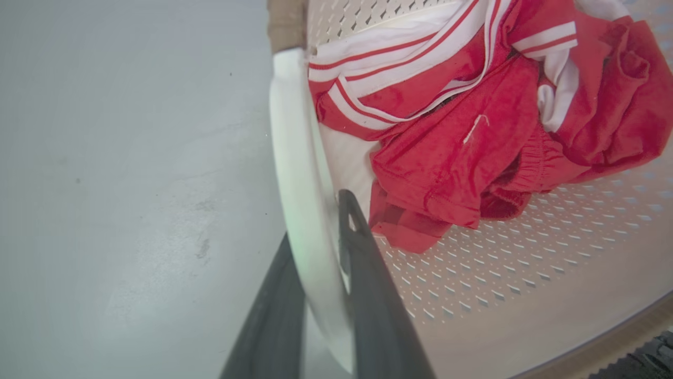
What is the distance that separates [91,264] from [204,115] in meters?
0.205

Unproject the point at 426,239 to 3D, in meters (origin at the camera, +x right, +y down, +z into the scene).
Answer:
(0.080, 0.051, 0.228)

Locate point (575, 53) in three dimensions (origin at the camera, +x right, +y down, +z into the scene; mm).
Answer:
(182, -98, 186)

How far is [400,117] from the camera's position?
23.3 cm

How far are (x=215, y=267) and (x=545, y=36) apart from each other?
37.6cm

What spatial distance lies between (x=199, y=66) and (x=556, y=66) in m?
0.305

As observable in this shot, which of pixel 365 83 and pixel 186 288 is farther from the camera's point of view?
pixel 186 288

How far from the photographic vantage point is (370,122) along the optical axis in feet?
0.775

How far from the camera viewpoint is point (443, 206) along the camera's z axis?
0.737ft

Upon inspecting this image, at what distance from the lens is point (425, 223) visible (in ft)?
0.760

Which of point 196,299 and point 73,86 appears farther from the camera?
point 196,299

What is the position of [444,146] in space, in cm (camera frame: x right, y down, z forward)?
(9.6, -3.1, 22.8)

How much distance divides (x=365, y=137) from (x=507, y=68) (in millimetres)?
136

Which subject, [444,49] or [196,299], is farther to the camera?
[196,299]

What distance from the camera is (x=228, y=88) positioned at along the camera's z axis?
0.243 metres

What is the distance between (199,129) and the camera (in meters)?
0.248

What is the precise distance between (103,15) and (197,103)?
108 mm

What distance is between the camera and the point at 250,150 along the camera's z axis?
0.851 feet

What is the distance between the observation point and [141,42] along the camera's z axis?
22.3 centimetres

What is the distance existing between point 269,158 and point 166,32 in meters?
0.145

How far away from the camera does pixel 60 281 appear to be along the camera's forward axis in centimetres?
26.1
